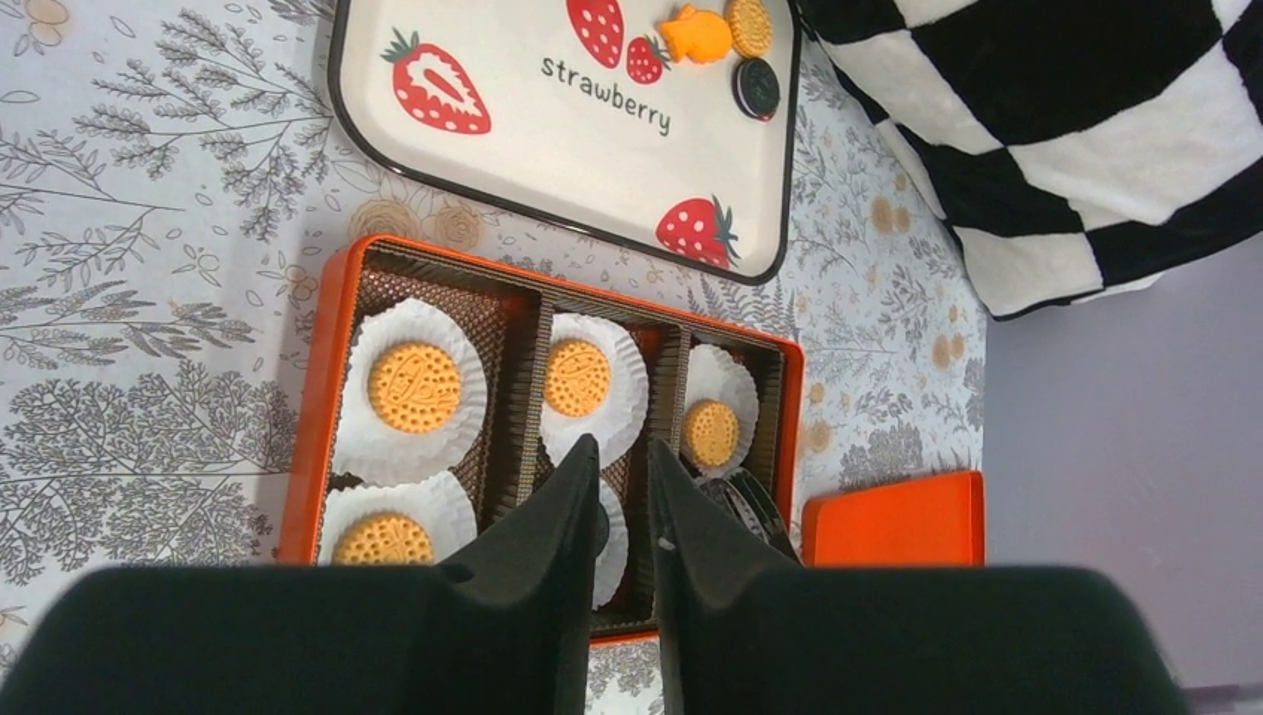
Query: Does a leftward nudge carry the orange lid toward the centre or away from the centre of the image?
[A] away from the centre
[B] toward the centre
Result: [B] toward the centre
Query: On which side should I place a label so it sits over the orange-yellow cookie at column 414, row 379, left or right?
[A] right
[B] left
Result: [B] left
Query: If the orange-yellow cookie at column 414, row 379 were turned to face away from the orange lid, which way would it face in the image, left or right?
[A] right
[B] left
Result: [B] left
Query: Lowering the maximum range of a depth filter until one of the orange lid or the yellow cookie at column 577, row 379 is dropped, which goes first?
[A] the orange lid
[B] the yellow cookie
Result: [A] the orange lid
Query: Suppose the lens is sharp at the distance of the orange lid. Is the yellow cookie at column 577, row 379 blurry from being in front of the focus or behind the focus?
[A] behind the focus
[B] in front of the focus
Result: [B] in front of the focus
